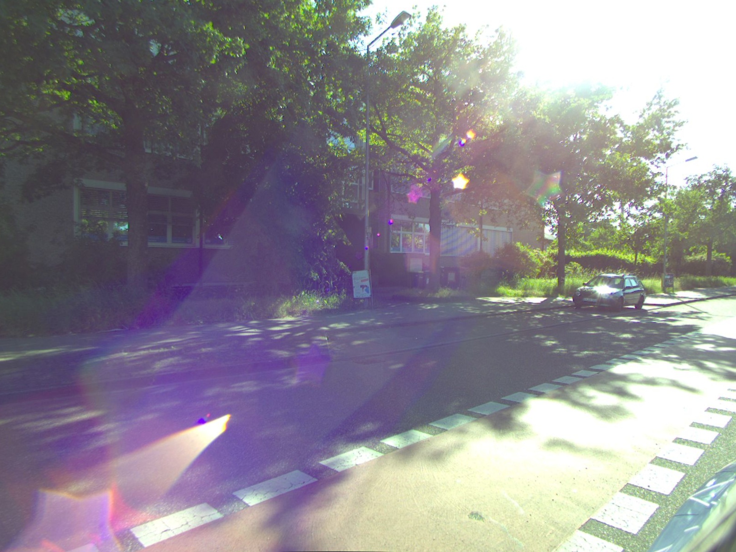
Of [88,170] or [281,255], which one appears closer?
[281,255]

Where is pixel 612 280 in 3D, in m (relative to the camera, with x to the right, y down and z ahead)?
(10.72, 0.21, 20.84)

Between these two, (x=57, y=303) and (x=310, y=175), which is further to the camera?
(x=310, y=175)

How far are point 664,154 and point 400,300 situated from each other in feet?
51.4

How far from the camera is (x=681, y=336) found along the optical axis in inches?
443

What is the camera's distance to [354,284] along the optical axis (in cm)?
1497

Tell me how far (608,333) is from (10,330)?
1288 centimetres

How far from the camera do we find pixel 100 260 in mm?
11870

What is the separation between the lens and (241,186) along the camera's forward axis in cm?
1520

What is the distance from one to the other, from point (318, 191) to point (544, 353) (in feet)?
28.3

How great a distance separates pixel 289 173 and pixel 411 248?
17.0 metres

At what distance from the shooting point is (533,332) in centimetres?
1159

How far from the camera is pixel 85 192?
1852 cm

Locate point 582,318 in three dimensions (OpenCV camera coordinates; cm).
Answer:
(679, 130, 1506)

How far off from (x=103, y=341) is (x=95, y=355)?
4.11 feet

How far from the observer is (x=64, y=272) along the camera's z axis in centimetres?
1118

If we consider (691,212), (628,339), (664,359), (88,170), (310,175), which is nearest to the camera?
(664,359)

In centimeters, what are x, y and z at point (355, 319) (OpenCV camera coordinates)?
(-33, 110, 1192)

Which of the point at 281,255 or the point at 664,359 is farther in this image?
the point at 281,255

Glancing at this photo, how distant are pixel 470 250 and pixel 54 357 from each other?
102 ft

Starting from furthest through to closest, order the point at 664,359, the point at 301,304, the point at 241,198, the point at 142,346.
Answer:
the point at 241,198 > the point at 301,304 > the point at 664,359 > the point at 142,346

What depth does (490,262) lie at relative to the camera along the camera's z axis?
31087 mm

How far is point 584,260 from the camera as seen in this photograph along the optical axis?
40.5m
